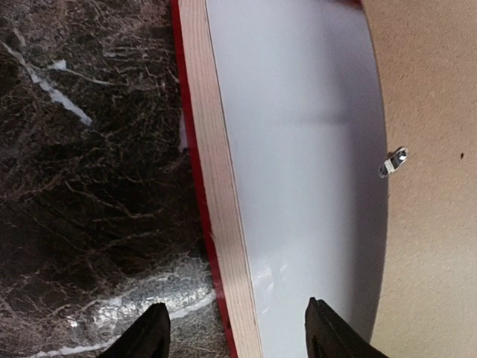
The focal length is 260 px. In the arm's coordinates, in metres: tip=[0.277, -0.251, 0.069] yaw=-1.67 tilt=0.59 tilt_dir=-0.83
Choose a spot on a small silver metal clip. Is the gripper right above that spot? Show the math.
Small silver metal clip: pixel (399, 156)
Where the gripper would land: (198, 272)
Gap right in the picture ~ 0.099 m
Gap up in the picture ~ 0.067 m
Picture right, in the arm's axes = (cos(yaw), sin(yaw)) = (cos(-1.67), sin(-1.67)) = (-0.099, -0.995)
Picture up, in the arm's axes = (-sin(yaw), cos(yaw)) = (0.995, -0.099)
Move = gap right * picture right + gap up * picture up = 0.099 * (-0.099, -0.995) + 0.067 * (0.995, -0.099) = (0.057, -0.105) m
Target = tip + move = (0.277, -0.251) + (0.057, -0.105) = (0.334, -0.356) m
Distance to move = sqrt(0.057**2 + (-0.105)**2) = 0.119 m
Lined up (within 0.02 m)? 0.119 >= 0.02, so no
